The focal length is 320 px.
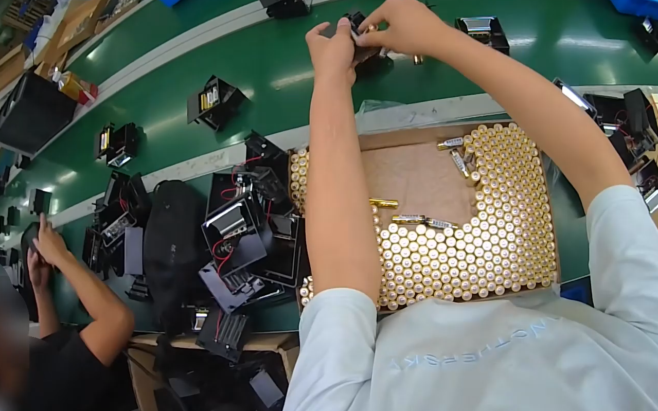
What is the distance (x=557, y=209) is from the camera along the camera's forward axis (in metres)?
0.404

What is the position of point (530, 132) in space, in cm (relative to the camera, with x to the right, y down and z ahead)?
(23.5, -8.9, 31.1)

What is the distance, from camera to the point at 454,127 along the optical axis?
1.473 feet

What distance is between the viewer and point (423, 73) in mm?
550

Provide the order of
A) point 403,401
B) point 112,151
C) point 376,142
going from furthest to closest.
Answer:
1. point 112,151
2. point 376,142
3. point 403,401

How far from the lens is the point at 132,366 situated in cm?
51.6

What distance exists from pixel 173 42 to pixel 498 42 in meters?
0.748

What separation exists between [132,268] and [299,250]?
1.114 ft

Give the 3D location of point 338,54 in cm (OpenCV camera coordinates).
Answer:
(0.8, -20.8, 40.1)

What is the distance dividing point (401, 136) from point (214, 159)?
1.176 feet

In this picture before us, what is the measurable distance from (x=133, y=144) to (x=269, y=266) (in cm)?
49.9

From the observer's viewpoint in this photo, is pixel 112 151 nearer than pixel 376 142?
No

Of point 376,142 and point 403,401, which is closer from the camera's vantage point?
point 403,401

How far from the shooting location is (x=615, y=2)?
0.410 metres

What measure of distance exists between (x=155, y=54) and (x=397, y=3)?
0.664 meters

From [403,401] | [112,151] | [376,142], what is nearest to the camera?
[403,401]

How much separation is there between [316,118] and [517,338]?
0.347m

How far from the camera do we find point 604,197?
0.742 feet

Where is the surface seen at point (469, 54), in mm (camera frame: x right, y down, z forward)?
(162, -183, 319)

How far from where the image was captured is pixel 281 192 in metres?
0.402

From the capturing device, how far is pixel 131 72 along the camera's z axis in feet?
2.380

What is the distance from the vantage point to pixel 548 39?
0.748 meters

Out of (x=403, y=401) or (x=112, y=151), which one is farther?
(x=112, y=151)
